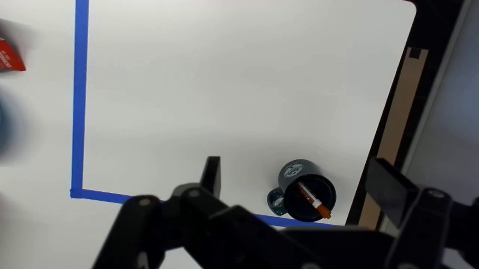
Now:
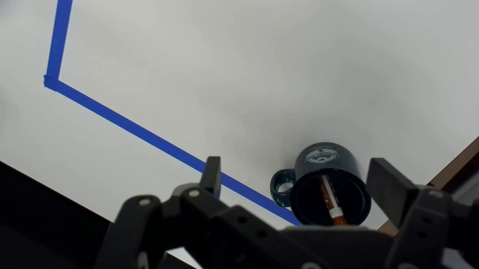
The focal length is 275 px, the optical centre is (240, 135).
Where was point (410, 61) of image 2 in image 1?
[320, 94]
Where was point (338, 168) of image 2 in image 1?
[307, 174]
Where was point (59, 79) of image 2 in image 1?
[83, 188]
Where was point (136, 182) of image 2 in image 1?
hidden
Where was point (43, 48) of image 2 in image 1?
[65, 169]
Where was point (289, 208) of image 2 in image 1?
[287, 215]
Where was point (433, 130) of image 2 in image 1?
[352, 128]
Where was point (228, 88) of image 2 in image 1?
[215, 148]
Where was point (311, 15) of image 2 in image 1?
[252, 87]
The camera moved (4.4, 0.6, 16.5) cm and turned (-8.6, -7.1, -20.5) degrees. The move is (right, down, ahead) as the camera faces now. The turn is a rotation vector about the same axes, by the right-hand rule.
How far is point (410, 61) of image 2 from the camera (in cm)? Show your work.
Match in image 1: (320, 94)
Lens distortion: small
With the camera's turn undone = (320, 94) rotated by (8.6, 7.1, 20.5) degrees = (379, 88)
Parallax in x = 379 - 410 = -31 px
Pixels from centre = 379 - 240 = 139 px
Depth = (focal length · move right - pixels from centre · move ahead) / parallax = (275 · 4.4 - 139 · 16.5) / (-31) = (1210 - 2293.5) / (-31) = -1083.5 / (-31) = 35.0 cm
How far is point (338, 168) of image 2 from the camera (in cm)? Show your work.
Match in image 1: (307, 174)
Lens distortion: small
With the camera's turn undone = (307, 174) rotated by (8.6, 7.1, 20.5) degrees = (331, 161)
Parallax in x = 331 - 338 = -7 px, too small to triangulate
Depth by eye ≈ 34.0 cm
